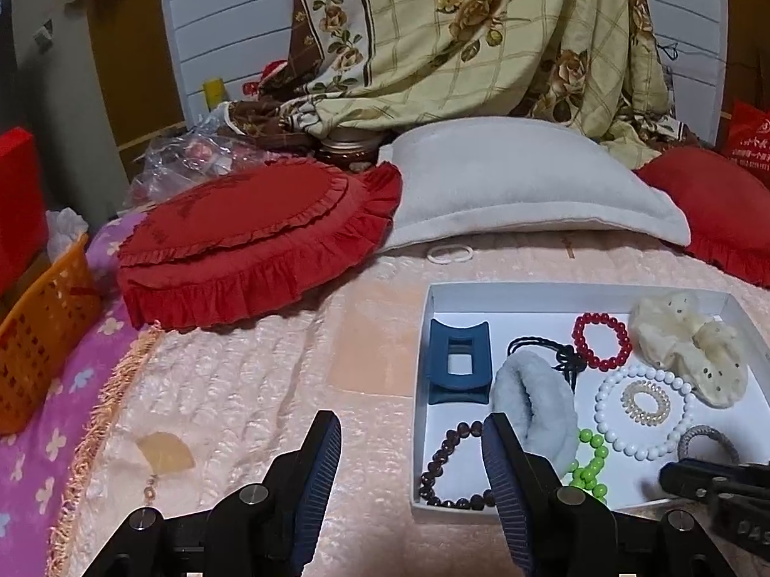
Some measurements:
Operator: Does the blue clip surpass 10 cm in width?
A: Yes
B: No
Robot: B: No
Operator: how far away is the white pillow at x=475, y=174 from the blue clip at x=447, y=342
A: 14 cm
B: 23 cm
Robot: B: 23 cm
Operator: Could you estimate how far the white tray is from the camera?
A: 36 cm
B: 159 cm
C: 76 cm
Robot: A: 36 cm
